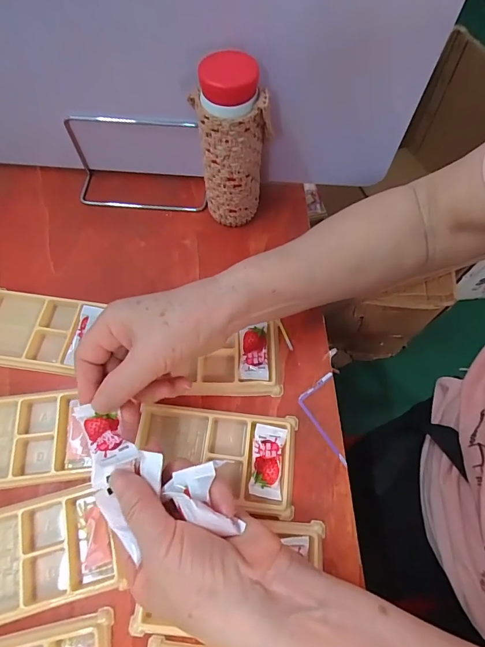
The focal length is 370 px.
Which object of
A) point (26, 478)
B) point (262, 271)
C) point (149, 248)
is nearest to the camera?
point (262, 271)

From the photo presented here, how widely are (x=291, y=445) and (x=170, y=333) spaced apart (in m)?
0.148

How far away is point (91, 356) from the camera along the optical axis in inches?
10.59

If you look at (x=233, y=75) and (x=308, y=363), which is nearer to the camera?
(x=233, y=75)

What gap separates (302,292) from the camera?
29.9cm

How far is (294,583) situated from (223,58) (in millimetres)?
367

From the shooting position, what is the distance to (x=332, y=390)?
1.133 feet

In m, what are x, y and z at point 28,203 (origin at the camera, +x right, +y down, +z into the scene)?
(-0.247, -0.138, 0.432)

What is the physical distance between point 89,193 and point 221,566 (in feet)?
1.327

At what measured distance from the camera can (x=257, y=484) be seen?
30.3 cm

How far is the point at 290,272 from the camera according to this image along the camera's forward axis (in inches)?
11.13

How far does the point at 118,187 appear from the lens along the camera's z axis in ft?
1.444

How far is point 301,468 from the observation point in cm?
32.0

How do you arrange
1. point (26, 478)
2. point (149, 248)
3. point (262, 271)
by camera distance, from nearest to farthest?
1. point (262, 271)
2. point (26, 478)
3. point (149, 248)

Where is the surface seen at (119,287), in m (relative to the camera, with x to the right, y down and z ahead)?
(-0.132, -0.039, 0.401)

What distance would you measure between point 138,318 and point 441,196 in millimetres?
258

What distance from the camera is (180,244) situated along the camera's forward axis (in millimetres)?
411

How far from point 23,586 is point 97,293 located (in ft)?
0.839

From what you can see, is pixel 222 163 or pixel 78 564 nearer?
pixel 78 564

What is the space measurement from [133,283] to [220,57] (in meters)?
0.223

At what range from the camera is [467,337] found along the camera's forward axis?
3.302ft

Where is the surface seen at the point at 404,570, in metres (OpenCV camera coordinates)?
(0.200, 0.304, 0.462)
